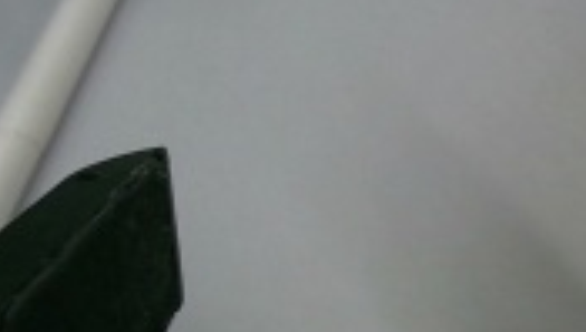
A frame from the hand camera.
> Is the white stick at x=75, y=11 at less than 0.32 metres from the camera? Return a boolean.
true
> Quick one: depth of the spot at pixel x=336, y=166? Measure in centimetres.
17.3
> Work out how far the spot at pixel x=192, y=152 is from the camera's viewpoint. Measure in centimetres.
18.5
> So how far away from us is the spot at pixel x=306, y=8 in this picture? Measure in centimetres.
19.6
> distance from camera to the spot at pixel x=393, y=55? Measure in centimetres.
18.3
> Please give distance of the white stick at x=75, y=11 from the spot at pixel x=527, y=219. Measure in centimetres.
13.0
